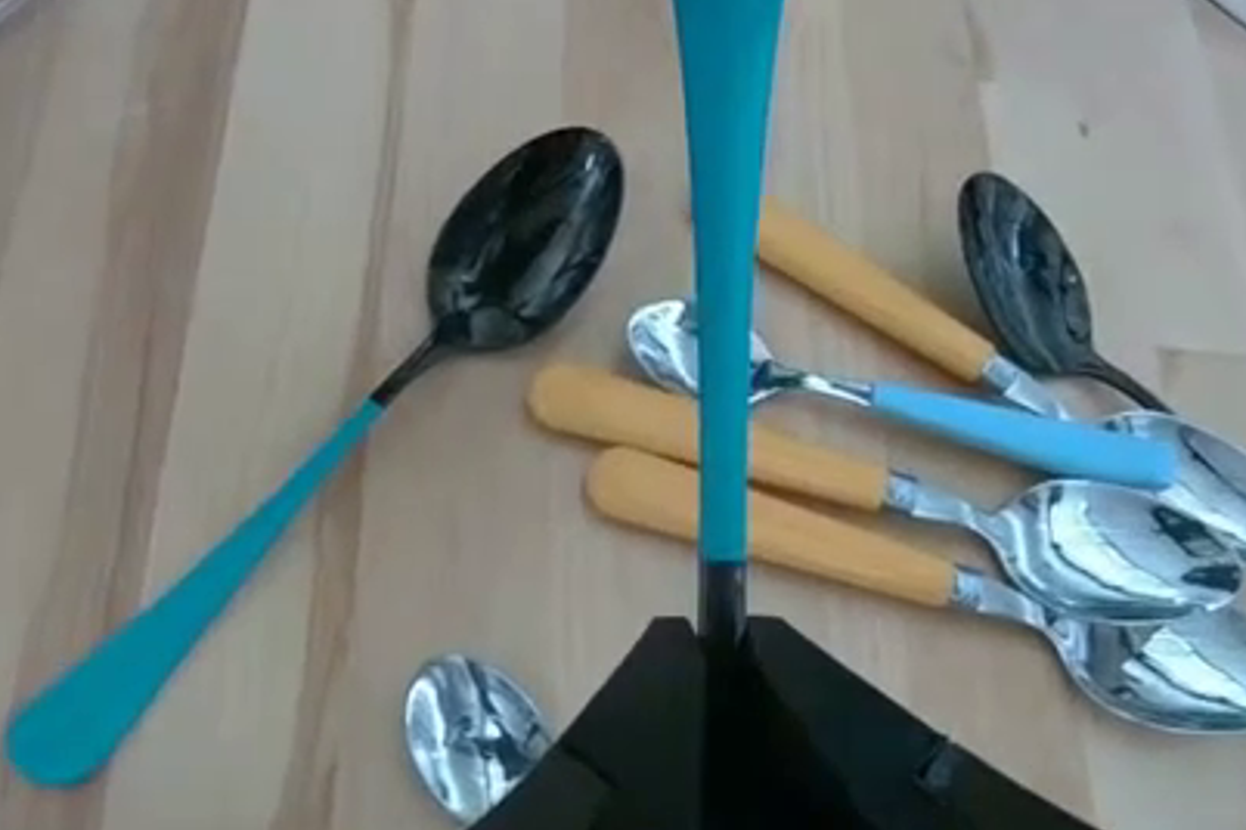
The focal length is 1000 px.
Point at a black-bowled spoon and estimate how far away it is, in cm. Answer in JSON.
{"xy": [525, 236], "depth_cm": 25.7}
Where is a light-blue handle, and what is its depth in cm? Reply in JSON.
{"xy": [69, 726], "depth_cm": 21.2}
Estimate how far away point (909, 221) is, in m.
0.31
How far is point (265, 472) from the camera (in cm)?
24.2
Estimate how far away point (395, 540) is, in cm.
24.2
